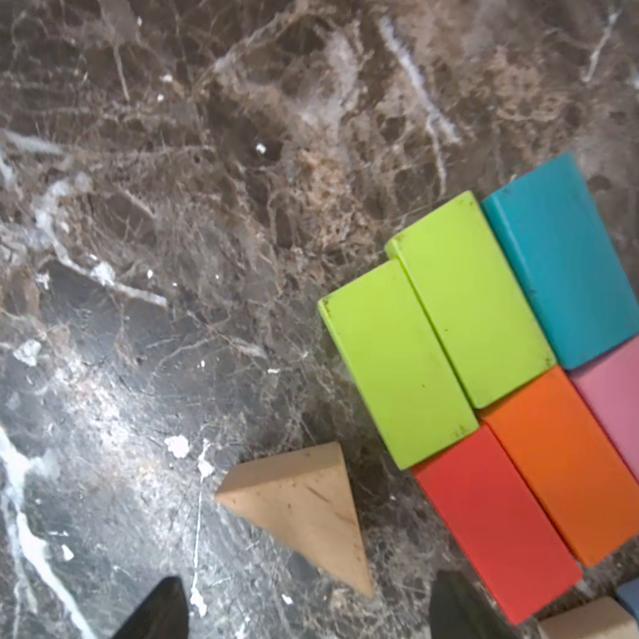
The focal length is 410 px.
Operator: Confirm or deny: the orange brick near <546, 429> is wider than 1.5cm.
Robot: yes
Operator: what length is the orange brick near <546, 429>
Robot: 6.1cm
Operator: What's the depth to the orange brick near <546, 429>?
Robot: 13.6cm
